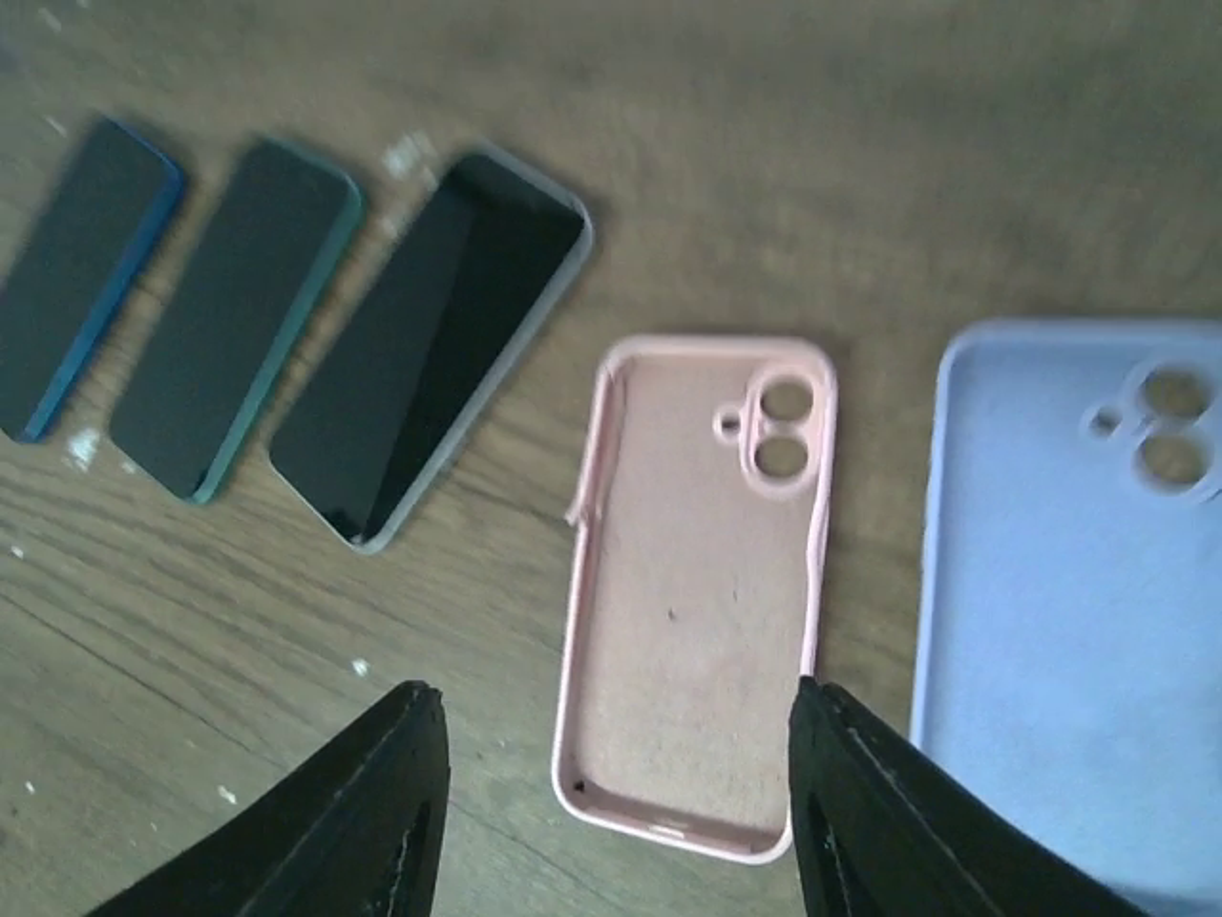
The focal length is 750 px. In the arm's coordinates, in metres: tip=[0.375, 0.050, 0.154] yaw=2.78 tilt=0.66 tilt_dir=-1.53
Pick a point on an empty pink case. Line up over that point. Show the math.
Empty pink case: at (697, 591)
Going straight down, the gripper lands at: (752, 640)
Error right in the image ≈ -0.017 m
Error up in the image ≈ 0.015 m
Image right, in the arm's axes = (cos(yaw), sin(yaw)) = (cos(2.78), sin(2.78)) = (-0.935, 0.354)
Image up, in the arm's axes = (-sin(yaw), cos(yaw)) = (-0.354, -0.935)
Move = error right * image right + error up * image up = -0.017 * (-0.935, 0.354) + 0.015 * (-0.354, -0.935) = (0.011, -0.020) m
Target = tip + move = (0.375, 0.050) + (0.011, -0.020) = (0.386, 0.030) m
Distance to move = sqrt(0.011^2 + (-0.020)^2) = 0.023 m
Lined up already (within 0.02 m)? 0.023 >= 0.02, so no
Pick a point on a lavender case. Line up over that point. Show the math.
Lavender case: at (1079, 591)
Going straight down, the gripper lands at: (752, 640)
Error right in the image ≈ 0.089 m
Error up in the image ≈ 0.016 m
Image right, in the arm's axes = (cos(yaw), sin(yaw)) = (cos(2.78), sin(2.78)) = (-0.935, 0.354)
Image up, in the arm's axes = (-sin(yaw), cos(yaw)) = (-0.354, -0.935)
Move = error right * image right + error up * image up = 0.089 * (-0.935, 0.354) + 0.016 * (-0.354, -0.935) = (-0.089, 0.017) m
Target = tip + move = (0.375, 0.050) + (-0.089, 0.017) = (0.286, 0.067) m
Distance to move = sqrt((-0.089)^2 + 0.017^2) = 0.091 m
Lined up already (within 0.02 m)? 0.091 >= 0.02, so no
